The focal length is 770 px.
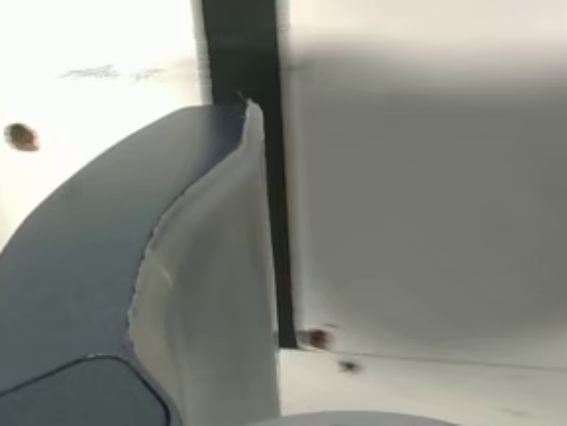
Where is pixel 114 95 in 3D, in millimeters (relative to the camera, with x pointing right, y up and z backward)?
(-43, 30, -192)

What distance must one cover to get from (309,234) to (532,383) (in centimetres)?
8.5

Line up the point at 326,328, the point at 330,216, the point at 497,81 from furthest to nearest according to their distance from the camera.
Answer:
1. the point at 326,328
2. the point at 330,216
3. the point at 497,81

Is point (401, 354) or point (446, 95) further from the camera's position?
point (401, 354)

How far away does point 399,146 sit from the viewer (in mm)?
190

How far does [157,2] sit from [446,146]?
3.05 inches

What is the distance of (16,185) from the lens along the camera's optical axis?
21.3cm

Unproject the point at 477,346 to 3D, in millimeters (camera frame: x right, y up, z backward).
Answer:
(57, -39, -228)

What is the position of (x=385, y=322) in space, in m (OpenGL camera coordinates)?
(0.030, -0.032, -0.227)

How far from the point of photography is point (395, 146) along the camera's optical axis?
191mm

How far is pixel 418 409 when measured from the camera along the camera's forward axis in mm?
247

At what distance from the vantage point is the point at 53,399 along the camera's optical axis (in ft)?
0.234

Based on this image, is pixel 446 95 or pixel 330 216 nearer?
pixel 446 95

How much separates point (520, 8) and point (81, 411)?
5.28 inches

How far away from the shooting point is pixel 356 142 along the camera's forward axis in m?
0.191

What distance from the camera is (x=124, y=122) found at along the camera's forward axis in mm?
196

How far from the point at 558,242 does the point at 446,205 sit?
0.102 ft

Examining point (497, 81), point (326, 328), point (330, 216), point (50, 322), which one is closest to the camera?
point (50, 322)

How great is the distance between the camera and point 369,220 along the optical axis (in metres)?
0.205

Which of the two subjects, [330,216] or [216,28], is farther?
[330,216]

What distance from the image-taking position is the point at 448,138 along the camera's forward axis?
18.7 cm

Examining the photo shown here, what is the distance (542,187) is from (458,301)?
43mm

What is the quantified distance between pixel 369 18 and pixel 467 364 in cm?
11.3
